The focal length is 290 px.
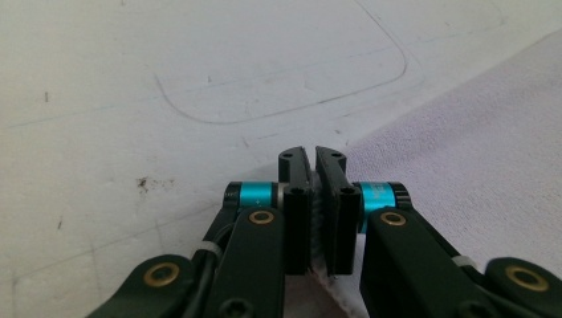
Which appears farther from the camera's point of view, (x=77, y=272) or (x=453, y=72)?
(x=453, y=72)

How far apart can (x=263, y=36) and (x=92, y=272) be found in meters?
0.136

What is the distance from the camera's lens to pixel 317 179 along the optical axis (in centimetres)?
9.5

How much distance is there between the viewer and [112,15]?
147mm

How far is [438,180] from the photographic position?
0.411 feet

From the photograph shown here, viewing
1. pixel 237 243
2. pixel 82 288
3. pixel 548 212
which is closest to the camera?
pixel 237 243

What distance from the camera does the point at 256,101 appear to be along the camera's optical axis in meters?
0.133

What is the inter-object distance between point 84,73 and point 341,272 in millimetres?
131

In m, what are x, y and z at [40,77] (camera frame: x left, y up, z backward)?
(0.100, 0.034, -0.119)

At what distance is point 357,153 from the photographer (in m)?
0.113

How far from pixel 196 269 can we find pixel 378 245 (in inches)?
1.59

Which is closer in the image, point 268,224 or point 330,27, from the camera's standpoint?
point 268,224

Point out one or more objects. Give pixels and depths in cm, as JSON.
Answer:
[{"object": "cloth", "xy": [477, 164], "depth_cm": 13.8}]

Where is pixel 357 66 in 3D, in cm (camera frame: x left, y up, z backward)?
(-4.4, 5.1, -16.2)

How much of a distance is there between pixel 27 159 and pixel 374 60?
169 millimetres

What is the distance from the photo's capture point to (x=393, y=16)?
0.200 m

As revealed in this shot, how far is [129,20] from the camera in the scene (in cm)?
14.7

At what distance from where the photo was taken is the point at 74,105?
0.115 meters
